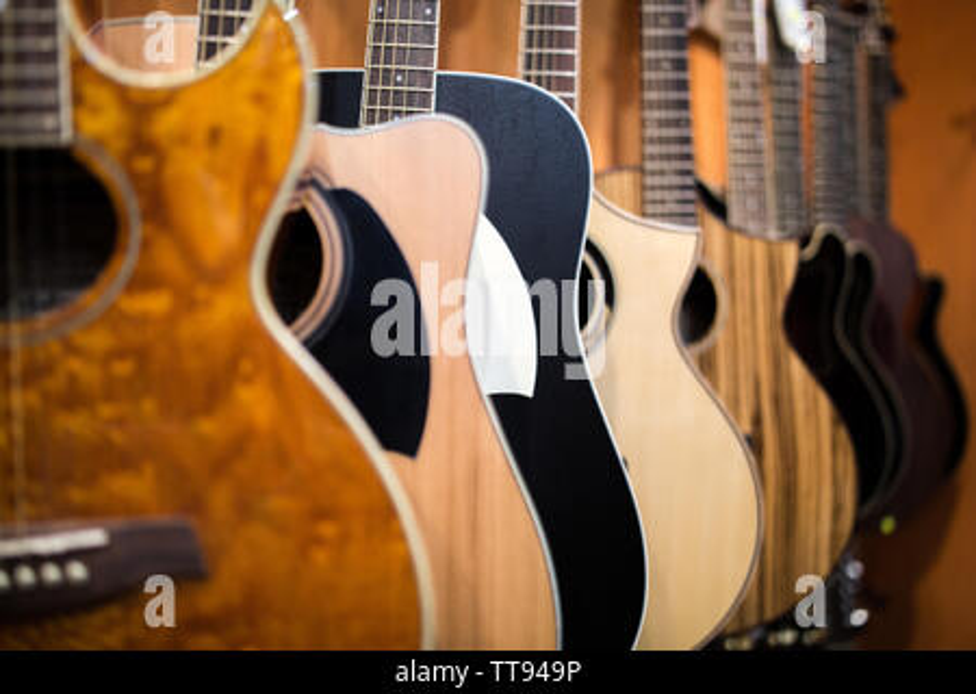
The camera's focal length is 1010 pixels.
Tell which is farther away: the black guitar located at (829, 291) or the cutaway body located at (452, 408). black guitar
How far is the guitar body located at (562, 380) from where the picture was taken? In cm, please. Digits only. 91.5
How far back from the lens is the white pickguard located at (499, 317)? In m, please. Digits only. 0.900
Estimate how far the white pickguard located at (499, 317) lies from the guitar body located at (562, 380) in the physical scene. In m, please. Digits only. 0.082
